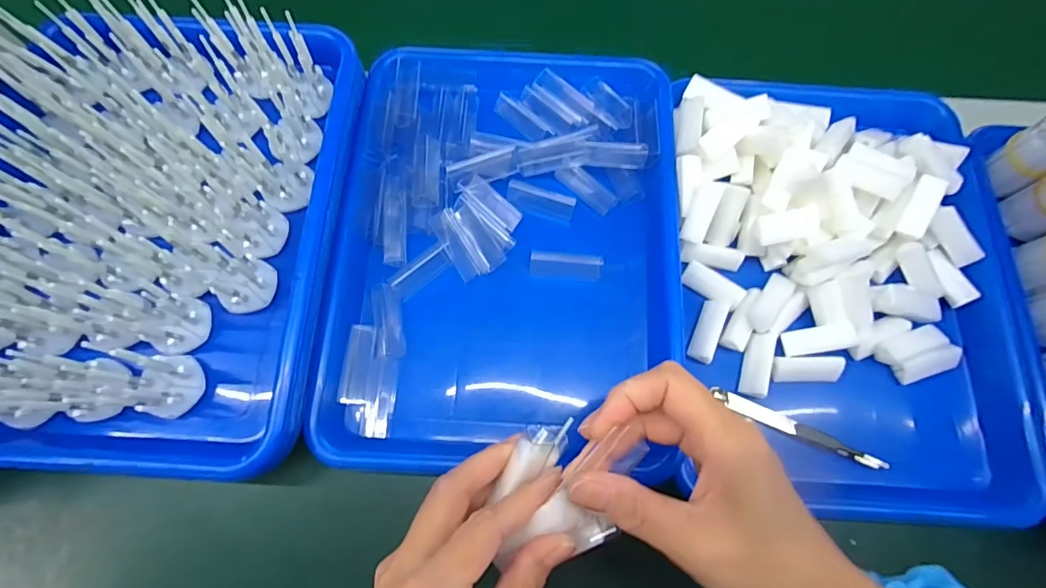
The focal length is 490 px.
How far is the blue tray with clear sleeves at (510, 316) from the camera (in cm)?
37.1
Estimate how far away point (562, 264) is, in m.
0.37
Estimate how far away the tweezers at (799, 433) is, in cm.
34.4
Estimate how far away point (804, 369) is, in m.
0.35
